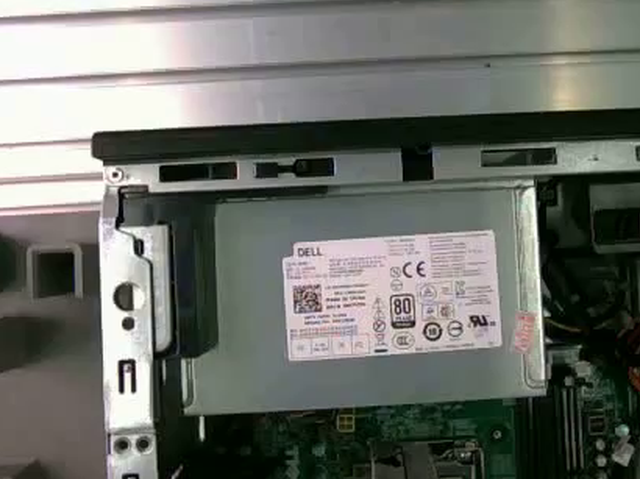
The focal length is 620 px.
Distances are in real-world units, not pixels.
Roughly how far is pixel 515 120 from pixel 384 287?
7.5 centimetres

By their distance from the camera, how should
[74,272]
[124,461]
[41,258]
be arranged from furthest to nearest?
[74,272]
[41,258]
[124,461]

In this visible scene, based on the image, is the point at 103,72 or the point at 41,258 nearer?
the point at 41,258

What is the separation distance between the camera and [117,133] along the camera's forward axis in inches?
8.41

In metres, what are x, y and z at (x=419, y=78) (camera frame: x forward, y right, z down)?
(0.380, 0.062, -0.100)

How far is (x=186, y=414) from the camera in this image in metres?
0.226

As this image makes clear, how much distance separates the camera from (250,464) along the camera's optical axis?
362mm

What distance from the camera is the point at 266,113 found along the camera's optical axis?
1.261 feet

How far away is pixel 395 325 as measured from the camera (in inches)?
8.72

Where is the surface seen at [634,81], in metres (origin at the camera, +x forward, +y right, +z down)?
(0.373, 0.199, -0.100)

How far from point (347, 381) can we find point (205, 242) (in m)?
0.071

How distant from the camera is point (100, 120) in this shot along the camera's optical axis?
0.390m

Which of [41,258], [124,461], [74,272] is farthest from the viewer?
[74,272]

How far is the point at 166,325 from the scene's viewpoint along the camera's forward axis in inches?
8.38

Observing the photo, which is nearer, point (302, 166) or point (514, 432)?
point (302, 166)

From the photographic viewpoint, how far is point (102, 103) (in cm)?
39.0

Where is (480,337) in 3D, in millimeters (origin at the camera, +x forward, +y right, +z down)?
(220, 58, 35)

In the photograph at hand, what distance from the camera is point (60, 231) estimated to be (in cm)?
38.6

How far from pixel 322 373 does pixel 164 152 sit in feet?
0.311

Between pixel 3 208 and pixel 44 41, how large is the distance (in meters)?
0.107

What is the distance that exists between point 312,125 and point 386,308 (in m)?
0.070

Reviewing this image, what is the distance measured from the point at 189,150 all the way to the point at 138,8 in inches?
8.66

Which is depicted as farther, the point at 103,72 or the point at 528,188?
the point at 103,72
